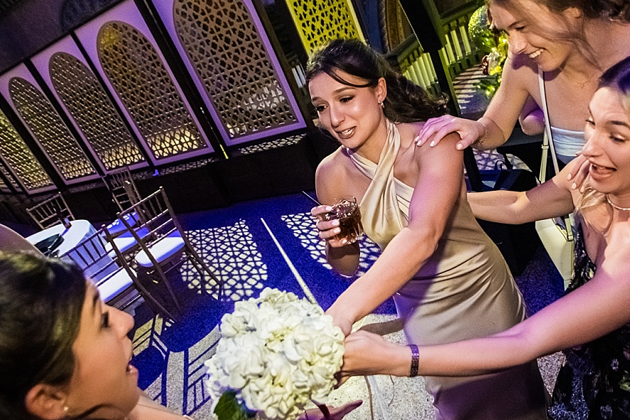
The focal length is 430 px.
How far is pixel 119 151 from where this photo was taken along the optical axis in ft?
27.3

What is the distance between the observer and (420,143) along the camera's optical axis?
4.80 ft

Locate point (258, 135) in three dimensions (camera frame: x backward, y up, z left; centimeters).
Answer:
(-645, 109, 81)

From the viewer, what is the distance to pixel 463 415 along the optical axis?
5.46 ft

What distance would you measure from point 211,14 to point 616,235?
5648 millimetres

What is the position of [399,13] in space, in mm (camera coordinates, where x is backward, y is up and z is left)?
(-8682, 3977, -1727)

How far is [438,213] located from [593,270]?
517mm

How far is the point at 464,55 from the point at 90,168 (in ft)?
26.4

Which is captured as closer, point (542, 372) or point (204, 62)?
point (542, 372)

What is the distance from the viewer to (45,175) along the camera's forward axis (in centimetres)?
1048

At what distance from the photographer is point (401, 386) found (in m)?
2.60

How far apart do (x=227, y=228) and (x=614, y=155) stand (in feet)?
18.8

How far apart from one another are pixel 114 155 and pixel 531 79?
813 cm

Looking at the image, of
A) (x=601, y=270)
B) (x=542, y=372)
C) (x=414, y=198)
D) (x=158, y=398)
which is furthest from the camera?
(x=158, y=398)

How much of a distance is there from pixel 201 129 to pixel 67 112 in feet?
10.7

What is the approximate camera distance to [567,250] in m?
1.80

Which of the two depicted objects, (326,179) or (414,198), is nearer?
(414,198)

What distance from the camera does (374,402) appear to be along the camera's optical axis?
2537mm

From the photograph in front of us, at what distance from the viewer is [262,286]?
4.52m

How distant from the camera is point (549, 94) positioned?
1.75 metres

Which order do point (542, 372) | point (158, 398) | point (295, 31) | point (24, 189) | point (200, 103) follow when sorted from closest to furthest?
1. point (542, 372)
2. point (158, 398)
3. point (295, 31)
4. point (200, 103)
5. point (24, 189)

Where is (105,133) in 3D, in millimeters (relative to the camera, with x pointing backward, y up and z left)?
(-8274, 1388, 3791)

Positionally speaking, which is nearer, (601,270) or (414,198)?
(601,270)
